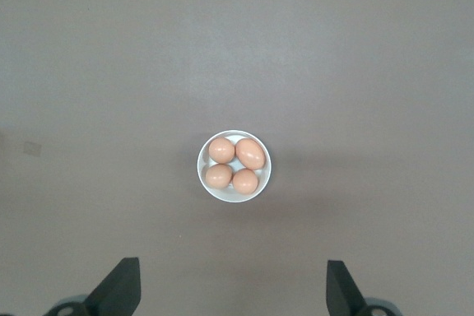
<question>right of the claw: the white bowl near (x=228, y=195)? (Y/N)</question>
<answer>N</answer>
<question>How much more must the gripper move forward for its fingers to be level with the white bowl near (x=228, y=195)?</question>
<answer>36.1 centimeters or so.</answer>
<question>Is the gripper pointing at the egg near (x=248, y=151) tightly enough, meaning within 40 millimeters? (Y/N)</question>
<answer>Y</answer>
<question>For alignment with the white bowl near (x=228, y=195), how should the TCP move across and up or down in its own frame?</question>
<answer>You'd move 3.4 centimeters left and 5.5 centimeters down.</answer>
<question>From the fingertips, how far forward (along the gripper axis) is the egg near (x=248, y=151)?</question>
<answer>Close to 35.2 centimeters.</answer>
